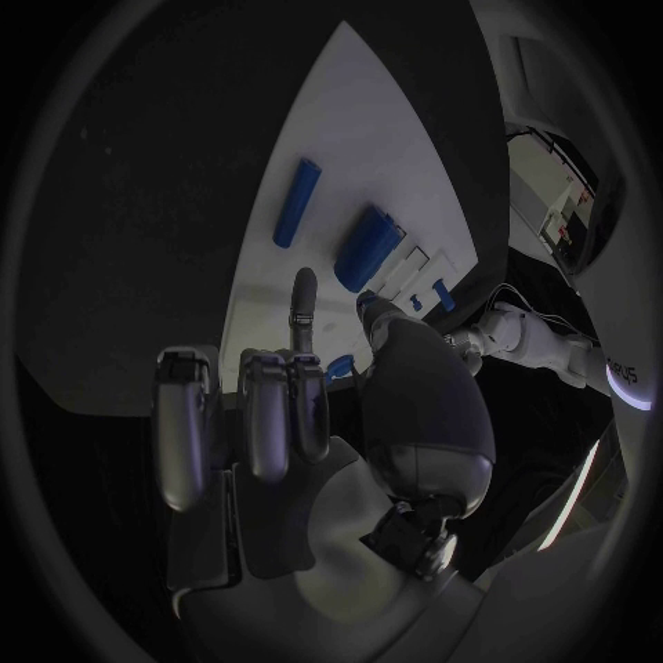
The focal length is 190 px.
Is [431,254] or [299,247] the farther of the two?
[431,254]

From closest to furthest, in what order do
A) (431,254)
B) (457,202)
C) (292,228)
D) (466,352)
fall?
(292,228), (457,202), (431,254), (466,352)

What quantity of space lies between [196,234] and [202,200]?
23mm

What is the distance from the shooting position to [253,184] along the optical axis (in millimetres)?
109

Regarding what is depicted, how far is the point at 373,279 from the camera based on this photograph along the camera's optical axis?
206 mm

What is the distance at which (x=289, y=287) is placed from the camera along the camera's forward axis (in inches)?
7.44

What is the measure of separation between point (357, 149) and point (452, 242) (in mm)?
200

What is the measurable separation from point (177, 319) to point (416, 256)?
269 millimetres

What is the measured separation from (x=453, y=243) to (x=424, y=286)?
75mm

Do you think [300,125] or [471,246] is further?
[471,246]

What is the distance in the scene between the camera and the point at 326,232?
0.520ft

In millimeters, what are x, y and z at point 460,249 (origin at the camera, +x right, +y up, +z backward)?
(220, 108, -247)

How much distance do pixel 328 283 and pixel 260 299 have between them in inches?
2.97

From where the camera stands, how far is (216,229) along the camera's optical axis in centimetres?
12.0

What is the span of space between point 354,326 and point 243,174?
0.233 meters

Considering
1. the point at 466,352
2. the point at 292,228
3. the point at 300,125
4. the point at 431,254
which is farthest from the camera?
the point at 466,352

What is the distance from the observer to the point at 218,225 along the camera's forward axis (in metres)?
0.118

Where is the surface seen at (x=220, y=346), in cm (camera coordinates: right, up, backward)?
(-13.2, -1.5, -20.6)

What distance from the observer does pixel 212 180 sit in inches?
3.66

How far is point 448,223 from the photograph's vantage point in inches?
7.66

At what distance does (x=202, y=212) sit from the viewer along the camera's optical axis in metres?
0.105

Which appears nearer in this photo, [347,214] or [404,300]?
[347,214]

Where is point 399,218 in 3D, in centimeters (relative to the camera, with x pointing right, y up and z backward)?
(7.5, 9.3, -17.0)
